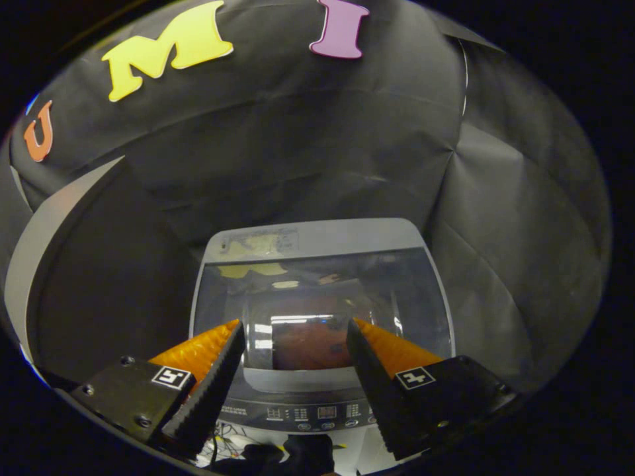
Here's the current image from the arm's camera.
Q1. Which is closer: the point at <227, 125>, the point at <293, 218>?
A1. point at <227, 125>

Q2. Which is closer: the point at <362, 202>, the point at <135, 149>?
A2. point at <135, 149>

Q3. Need depth of the point at <370, 123> from the camera. I need it in centimeters. Digits only.
A3. 47.9

Q4. Is distance camera to the point at <401, 145> smaller than 41cm? Reply YES or NO.
A4. NO.

Q5. What's the z-distance of the point at <475, 220> from the camera? I need it in centimeters. Digits only.
A5. 46.9

Q6. need distance the point at <401, 145> to the point at <475, 220>
I need it in centimeters. Digits only.
A6. 31.7

Q7. Next, the distance between the point at <293, 218> and the point at <227, 125>. I need it in centimeters. Digits only.
A7. 45.2

